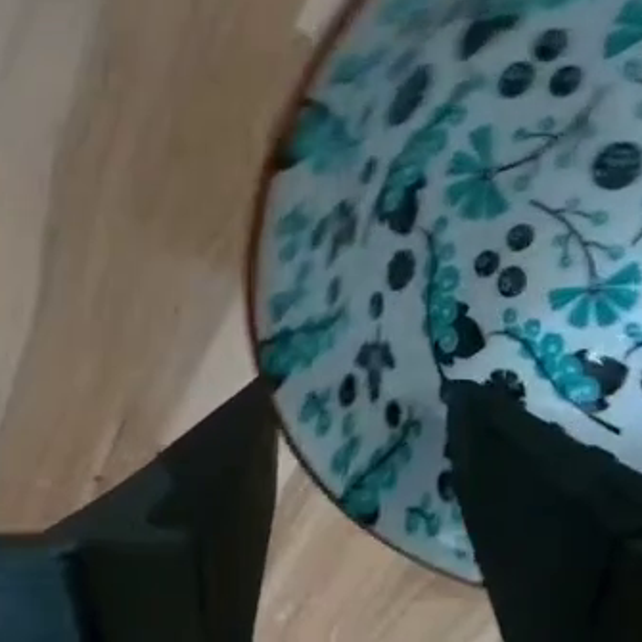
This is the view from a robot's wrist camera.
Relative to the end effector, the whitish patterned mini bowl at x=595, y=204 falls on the right.
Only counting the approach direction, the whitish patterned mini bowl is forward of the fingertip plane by 0.018m.
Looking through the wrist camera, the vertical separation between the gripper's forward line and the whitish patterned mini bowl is 0.034m up.
